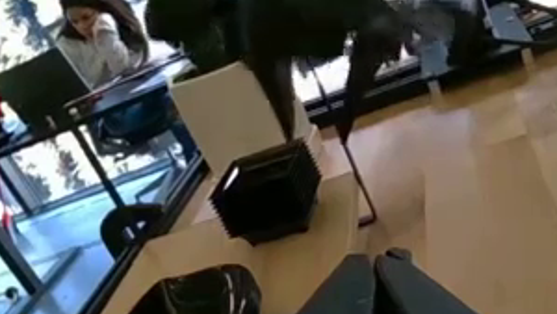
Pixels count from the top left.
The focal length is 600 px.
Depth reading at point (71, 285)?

112.7 in

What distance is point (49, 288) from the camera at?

116.3 in

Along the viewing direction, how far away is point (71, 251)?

129.1 in

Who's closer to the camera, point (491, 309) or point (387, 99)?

Point (491, 309)

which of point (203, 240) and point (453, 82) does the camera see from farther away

Point (453, 82)

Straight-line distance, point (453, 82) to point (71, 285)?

100.6 in

